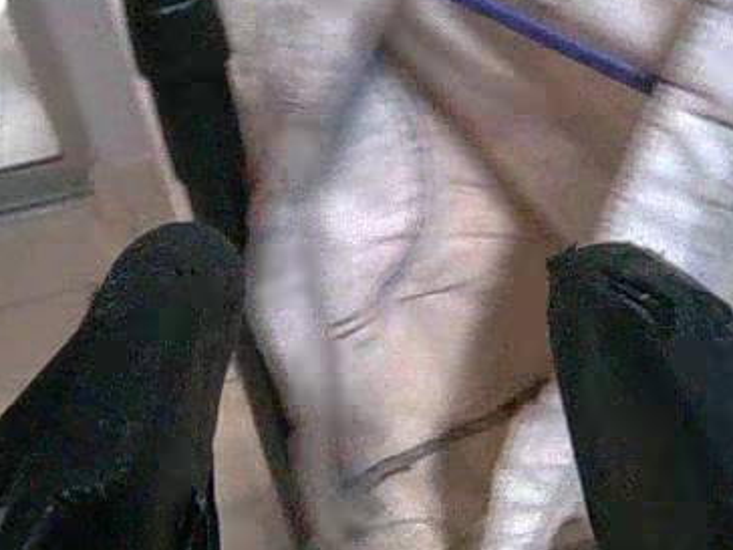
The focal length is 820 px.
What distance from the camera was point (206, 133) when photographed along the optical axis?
270 millimetres

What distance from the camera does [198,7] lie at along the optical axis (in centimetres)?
24.0

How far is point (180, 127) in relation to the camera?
0.271m

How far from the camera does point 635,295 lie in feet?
0.274

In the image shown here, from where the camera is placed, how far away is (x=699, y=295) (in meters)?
0.081

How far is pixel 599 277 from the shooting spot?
0.091 meters

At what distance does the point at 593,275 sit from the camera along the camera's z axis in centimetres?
9.3
